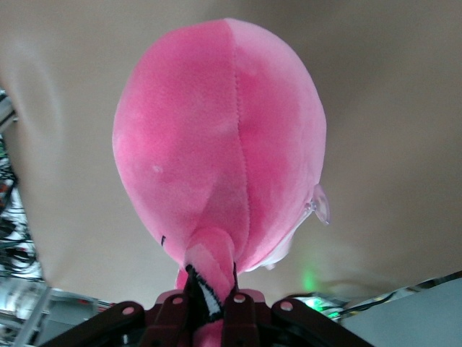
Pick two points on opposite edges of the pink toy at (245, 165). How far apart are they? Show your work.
Actual size ≈ 13.6 cm
Edge pixels: (138, 213), (325, 131)
Size in the image = √((325 − 138)² + (213 − 131)²) = 204 px
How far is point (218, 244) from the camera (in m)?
0.141
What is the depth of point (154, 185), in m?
0.156
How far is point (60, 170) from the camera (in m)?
0.653
